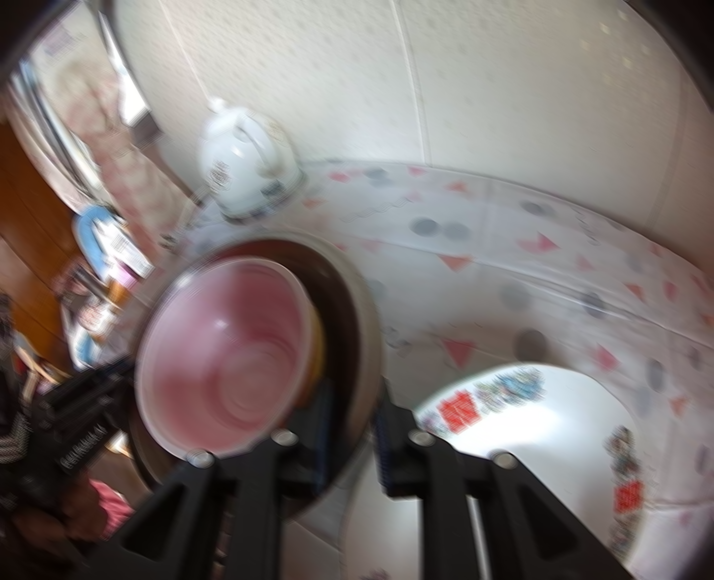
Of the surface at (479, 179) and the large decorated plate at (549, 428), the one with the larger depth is the surface at (479, 179).
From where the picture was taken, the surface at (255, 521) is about 5 centimeters away.
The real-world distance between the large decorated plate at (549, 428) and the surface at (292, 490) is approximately 16 centimeters.
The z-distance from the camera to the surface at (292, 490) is 7 centimeters.
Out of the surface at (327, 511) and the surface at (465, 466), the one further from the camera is the surface at (327, 511).
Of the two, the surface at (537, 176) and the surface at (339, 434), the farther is the surface at (537, 176).
